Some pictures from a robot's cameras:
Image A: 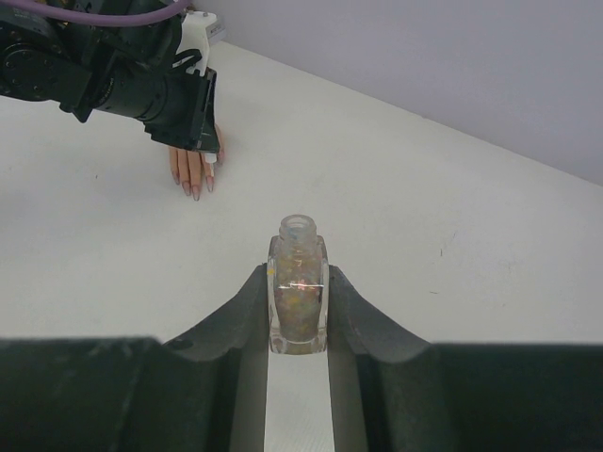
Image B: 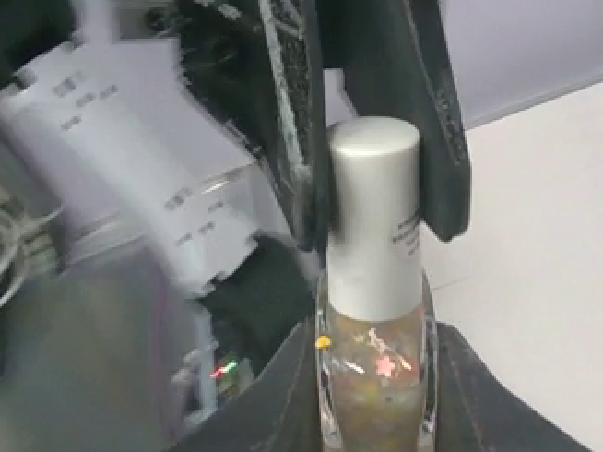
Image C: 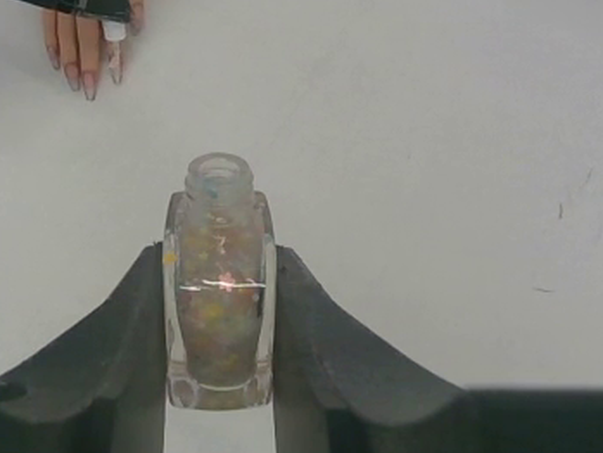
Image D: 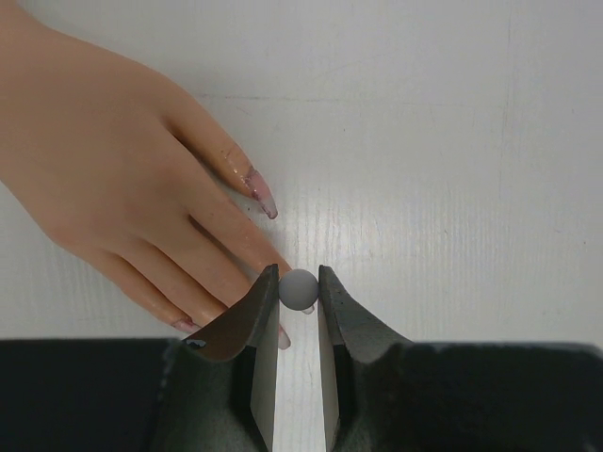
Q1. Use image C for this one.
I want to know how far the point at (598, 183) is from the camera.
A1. 53.5 cm.

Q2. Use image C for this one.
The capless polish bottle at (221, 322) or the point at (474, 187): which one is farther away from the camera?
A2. The point at (474, 187).

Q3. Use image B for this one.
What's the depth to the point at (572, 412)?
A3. 53.2 cm.

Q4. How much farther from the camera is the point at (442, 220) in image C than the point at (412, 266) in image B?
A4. 38.5 cm.

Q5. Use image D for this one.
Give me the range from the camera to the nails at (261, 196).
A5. 17.9 cm.

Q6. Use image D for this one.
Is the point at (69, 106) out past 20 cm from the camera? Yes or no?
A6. No.

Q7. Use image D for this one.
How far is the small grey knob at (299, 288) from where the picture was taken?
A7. 13.3 cm.

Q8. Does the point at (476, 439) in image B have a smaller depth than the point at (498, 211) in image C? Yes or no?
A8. Yes.

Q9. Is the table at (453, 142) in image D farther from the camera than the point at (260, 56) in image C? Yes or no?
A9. No.

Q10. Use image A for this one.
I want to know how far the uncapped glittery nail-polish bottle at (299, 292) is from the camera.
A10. 11.8 cm.

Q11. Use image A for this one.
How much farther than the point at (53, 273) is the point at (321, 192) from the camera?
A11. 11.1 cm.

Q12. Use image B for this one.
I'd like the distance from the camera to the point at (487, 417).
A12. 9.2 cm.

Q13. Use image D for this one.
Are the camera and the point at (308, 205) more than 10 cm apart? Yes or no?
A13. Yes.

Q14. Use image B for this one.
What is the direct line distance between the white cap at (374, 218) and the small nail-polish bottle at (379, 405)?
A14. 3.1 cm.

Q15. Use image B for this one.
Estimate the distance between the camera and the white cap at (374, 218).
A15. 11.2 cm.

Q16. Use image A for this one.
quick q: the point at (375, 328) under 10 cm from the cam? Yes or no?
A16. Yes.

